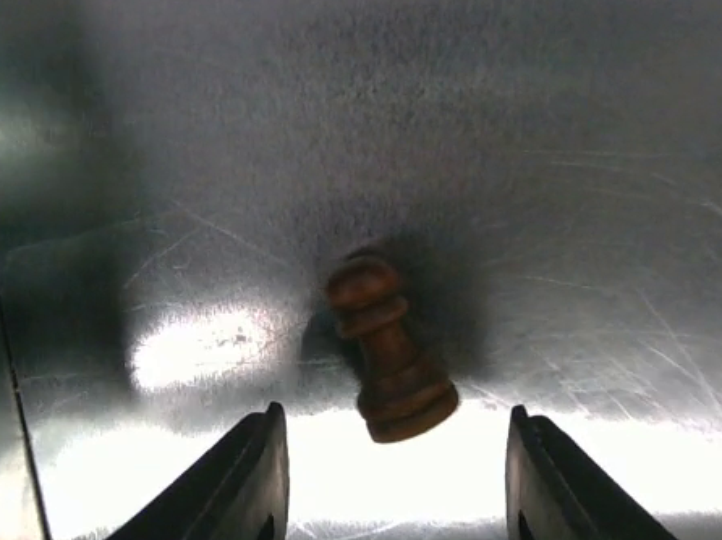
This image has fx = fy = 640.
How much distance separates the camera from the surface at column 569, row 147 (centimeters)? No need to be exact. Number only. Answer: 10
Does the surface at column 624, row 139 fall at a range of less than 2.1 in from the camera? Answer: No.
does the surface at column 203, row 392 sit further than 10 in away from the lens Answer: No.
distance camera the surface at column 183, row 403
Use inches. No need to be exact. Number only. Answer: 4
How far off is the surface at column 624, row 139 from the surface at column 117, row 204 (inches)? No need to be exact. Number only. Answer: 3
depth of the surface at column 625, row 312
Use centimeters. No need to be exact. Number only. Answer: 11
